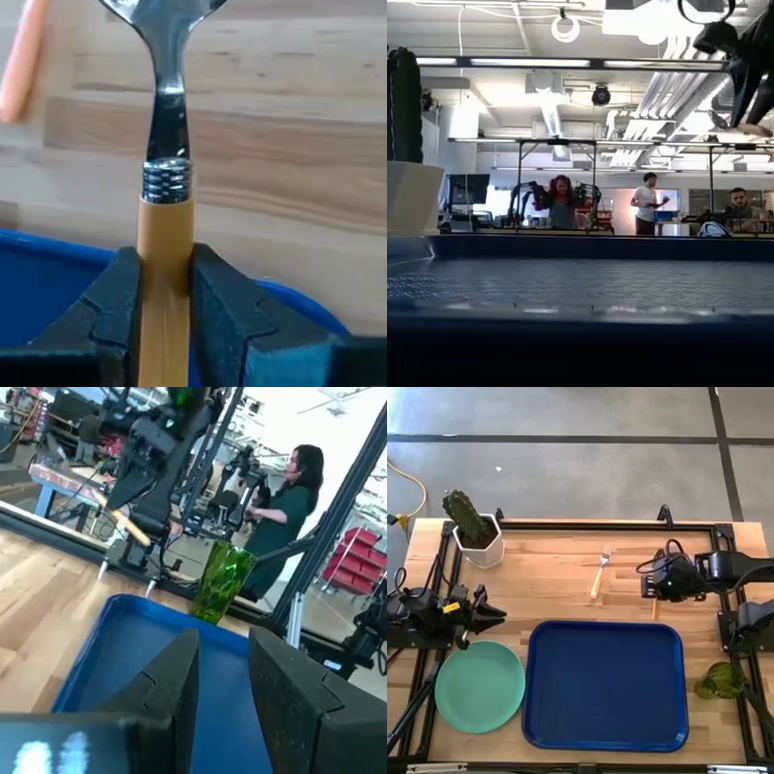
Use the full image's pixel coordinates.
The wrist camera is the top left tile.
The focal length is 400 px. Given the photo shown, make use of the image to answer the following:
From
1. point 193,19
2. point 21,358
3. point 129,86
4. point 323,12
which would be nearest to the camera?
point 21,358

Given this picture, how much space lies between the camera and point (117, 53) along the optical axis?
27.3 centimetres

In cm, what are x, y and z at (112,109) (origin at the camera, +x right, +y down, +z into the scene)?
(-5.8, -5.9, 27.7)

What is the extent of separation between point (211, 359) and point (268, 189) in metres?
0.19

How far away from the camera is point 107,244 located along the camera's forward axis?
285 mm

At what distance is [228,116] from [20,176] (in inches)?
6.44

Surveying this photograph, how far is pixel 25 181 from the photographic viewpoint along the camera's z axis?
0.962ft

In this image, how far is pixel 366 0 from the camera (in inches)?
9.66

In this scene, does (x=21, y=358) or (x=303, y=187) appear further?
(x=303, y=187)

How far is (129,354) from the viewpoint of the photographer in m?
0.06

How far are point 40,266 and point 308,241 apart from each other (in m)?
0.19

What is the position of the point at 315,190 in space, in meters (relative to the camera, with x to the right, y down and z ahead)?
(0.072, -0.001, 0.258)

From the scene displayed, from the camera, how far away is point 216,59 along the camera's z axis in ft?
0.86

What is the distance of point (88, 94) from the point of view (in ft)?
0.91

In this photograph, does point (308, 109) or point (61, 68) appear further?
point (61, 68)

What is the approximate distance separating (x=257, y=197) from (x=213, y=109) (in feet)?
0.21

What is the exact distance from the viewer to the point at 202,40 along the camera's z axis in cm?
26.3

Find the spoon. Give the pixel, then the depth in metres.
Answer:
(166, 121), 0.089 metres
